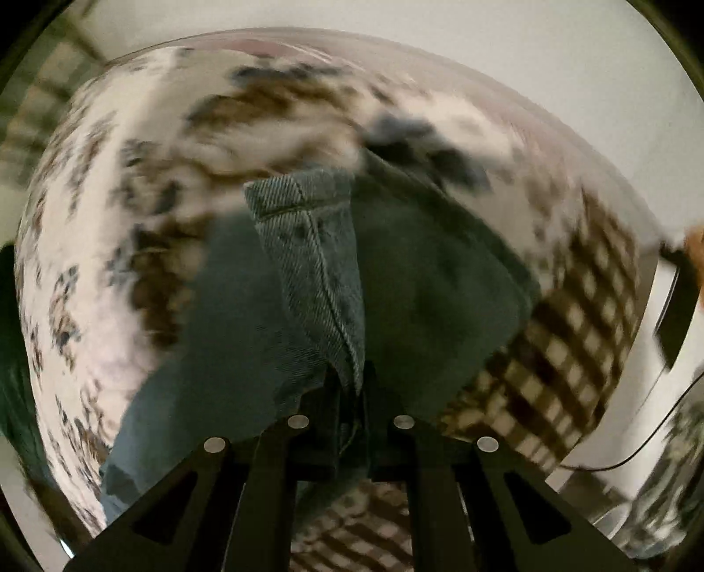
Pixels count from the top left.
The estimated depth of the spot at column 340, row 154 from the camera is 7.1in.
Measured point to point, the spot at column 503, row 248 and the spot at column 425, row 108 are 5.4in apart.
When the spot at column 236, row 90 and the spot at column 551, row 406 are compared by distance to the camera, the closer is the spot at column 551, row 406.
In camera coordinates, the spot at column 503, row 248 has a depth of 5.4in.
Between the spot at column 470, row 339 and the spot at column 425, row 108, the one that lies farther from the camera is the spot at column 425, row 108.
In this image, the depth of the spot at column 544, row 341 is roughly 5.8in.
